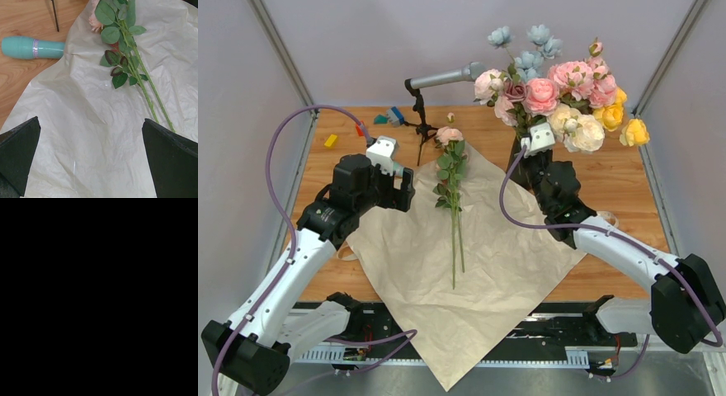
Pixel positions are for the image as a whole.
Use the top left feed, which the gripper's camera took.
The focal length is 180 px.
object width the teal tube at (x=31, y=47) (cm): 3.8
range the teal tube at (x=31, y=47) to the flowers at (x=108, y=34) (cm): 14.7
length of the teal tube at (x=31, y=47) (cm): 11.9
